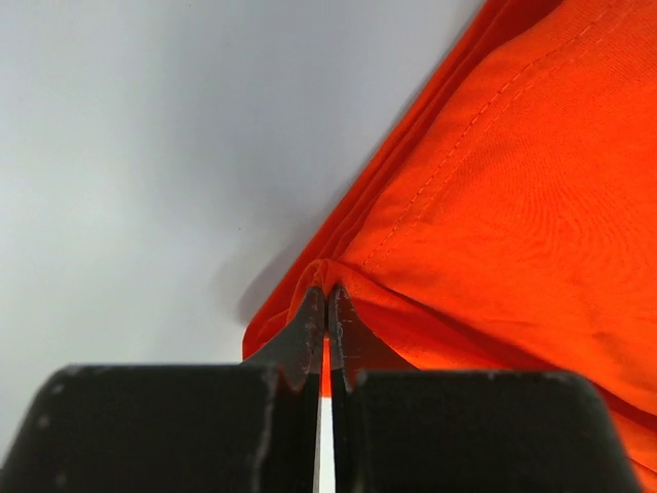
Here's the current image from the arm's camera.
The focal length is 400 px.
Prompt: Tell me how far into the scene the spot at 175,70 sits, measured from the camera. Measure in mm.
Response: I'd estimate 121 millimeters.

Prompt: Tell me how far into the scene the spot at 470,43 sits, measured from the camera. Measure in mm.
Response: I'd estimate 116 millimeters.

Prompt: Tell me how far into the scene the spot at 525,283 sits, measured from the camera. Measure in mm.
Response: I'd estimate 166 millimeters.

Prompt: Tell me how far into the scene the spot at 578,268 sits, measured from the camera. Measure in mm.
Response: I'd estimate 165 millimeters.

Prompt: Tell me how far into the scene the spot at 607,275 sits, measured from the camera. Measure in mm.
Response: I'd estimate 167 millimeters.

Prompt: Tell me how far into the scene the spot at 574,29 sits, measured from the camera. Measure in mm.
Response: I'd estimate 111 millimeters.

